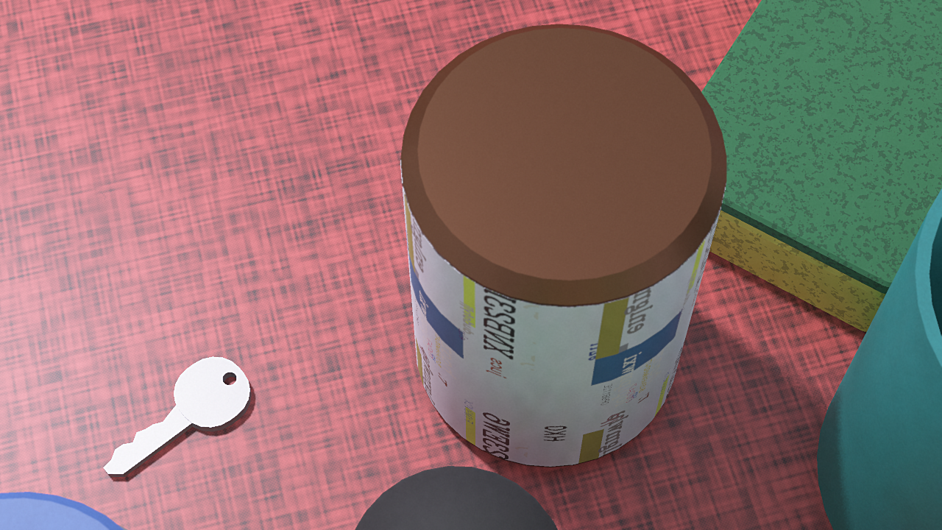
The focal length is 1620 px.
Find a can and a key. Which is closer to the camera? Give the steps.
Can: at (557, 238), depth ≈ 35.3 cm
Key: at (190, 410), depth ≈ 45.0 cm
Depths: 35.3 < 45.0
Closer to the camera: can
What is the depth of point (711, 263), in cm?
47.4
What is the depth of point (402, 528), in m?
0.382
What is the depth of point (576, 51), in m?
0.376
